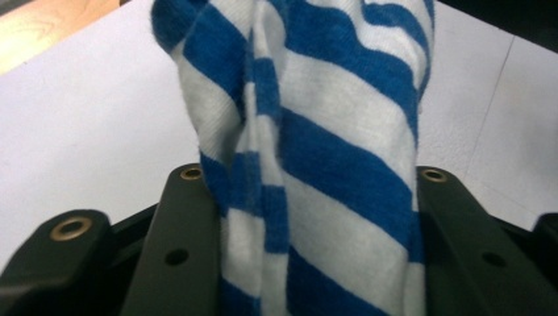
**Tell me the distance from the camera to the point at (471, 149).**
The camera sees the point at (471, 149) at a depth of 28.1 centimetres.

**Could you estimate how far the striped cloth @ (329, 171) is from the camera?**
Relative to the camera, the striped cloth @ (329, 171) sits at a depth of 6.1 centimetres.

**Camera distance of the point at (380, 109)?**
Measured from the camera, the point at (380, 109) is 6.2 centimetres away.

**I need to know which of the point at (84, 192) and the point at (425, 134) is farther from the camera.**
Ranking the point at (84, 192) and the point at (425, 134) by depth, the farther comes out as the point at (425, 134).

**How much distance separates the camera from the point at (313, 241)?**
Measured from the camera, the point at (313, 241) is 6.1 centimetres away.

